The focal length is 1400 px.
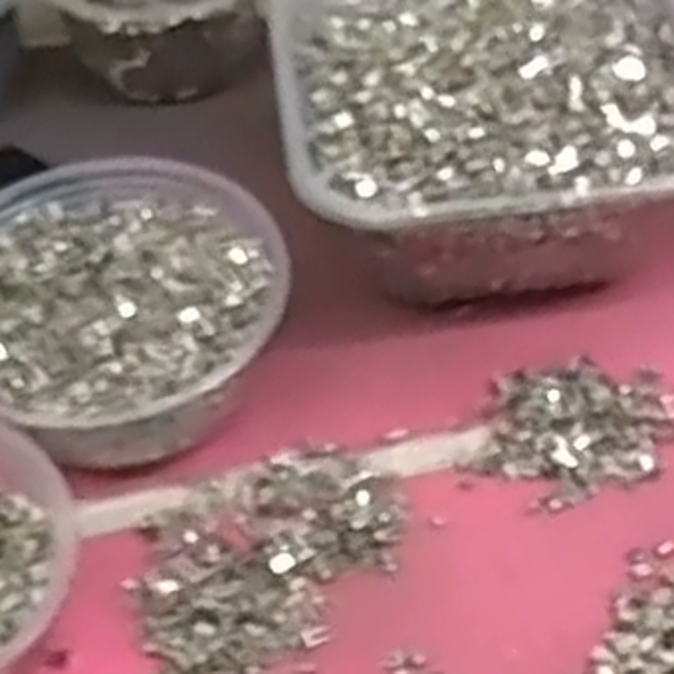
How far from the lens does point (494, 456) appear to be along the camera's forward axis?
1.735ft

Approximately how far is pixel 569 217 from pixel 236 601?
0.190 metres

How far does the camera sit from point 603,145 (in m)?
0.531

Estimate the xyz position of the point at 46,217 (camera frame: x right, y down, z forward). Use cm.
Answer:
(-11.4, -4.6, 56.5)

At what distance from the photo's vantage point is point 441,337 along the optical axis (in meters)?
0.570

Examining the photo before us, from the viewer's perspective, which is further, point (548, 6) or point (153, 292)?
point (548, 6)

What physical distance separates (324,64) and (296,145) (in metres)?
0.064

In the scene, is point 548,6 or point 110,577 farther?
point 548,6

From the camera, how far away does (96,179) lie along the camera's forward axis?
0.574 metres

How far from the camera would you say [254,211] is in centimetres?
54.2

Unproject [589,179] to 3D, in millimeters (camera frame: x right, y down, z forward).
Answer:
(94, -58, 523)

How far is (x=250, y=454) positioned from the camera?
0.538 meters

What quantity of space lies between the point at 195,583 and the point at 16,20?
0.324m

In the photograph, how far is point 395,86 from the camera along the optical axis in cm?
56.3

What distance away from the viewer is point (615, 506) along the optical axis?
1.676 ft

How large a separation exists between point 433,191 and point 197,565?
0.162 m

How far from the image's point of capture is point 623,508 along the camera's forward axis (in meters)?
0.510

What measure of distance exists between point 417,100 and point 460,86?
18 mm

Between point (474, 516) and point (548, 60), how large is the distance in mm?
182

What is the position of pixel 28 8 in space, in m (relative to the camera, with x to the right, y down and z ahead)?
(-0.145, -0.154, 0.688)
